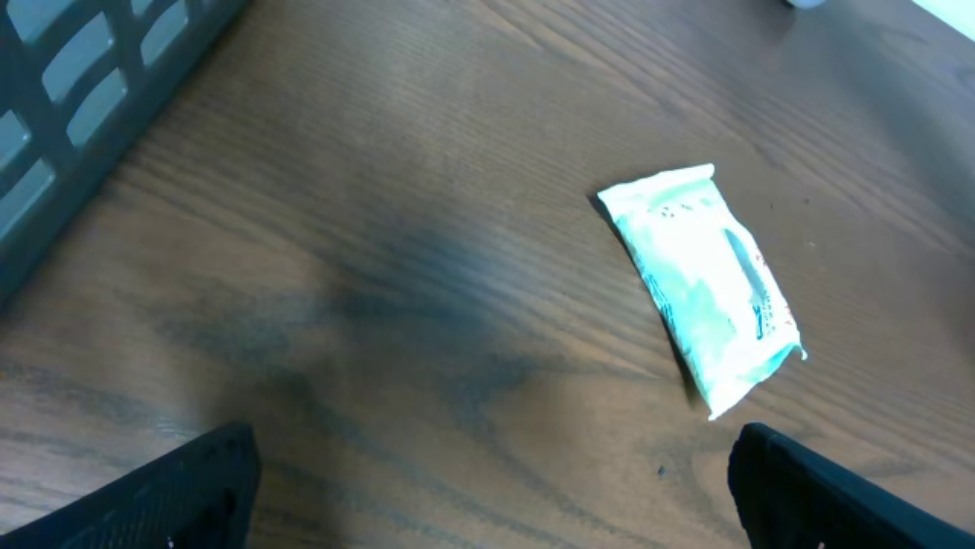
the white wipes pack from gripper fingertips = 188 millimetres
